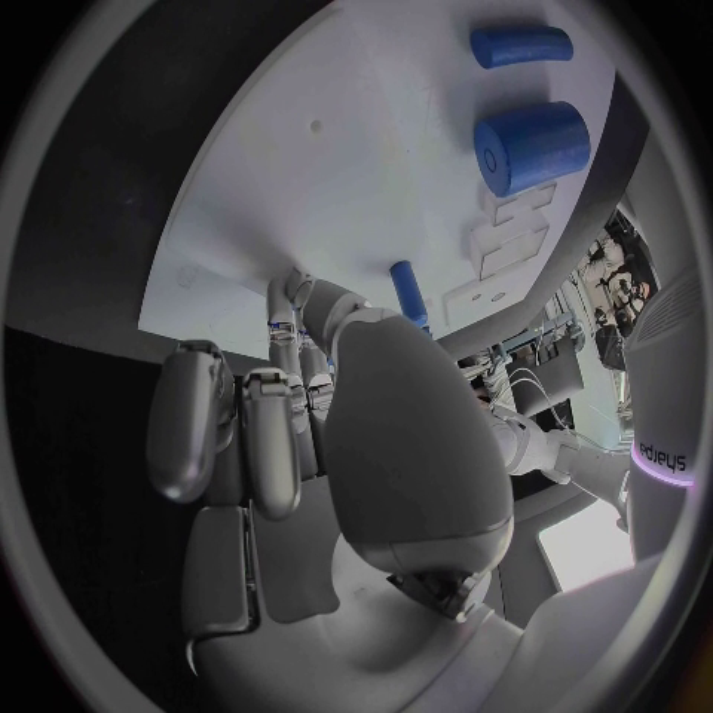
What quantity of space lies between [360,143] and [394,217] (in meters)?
0.046

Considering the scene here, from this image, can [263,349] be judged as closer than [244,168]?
No

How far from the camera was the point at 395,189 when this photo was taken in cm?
9.3

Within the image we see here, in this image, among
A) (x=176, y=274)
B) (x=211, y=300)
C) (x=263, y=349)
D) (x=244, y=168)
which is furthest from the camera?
(x=263, y=349)

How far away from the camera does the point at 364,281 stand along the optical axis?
0.154m

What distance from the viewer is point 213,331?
0.166 metres

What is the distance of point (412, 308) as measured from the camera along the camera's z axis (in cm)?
12.2

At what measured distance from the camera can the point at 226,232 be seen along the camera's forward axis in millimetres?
82

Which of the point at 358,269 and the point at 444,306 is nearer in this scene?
the point at 358,269

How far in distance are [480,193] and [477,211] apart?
1.5 cm

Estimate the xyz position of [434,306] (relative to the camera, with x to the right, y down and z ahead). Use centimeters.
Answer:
(10.4, -4.8, 23.2)

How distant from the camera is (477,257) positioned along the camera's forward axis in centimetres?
13.8

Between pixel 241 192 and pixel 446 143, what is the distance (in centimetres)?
10.0

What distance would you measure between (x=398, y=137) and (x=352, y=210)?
39mm

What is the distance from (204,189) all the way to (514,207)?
0.594ft

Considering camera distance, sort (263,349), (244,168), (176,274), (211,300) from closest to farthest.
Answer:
(244,168)
(176,274)
(211,300)
(263,349)

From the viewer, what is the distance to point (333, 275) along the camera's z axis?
5.45 inches

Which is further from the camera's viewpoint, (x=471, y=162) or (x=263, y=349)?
(x=263, y=349)

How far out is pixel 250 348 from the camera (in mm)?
215

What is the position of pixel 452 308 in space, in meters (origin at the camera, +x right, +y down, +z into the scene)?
(0.132, -0.049, 0.237)

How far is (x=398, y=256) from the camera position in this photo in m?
0.139

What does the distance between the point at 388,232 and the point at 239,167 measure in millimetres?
90

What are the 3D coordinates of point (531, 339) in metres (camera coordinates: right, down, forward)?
(1.221, -0.087, 1.028)
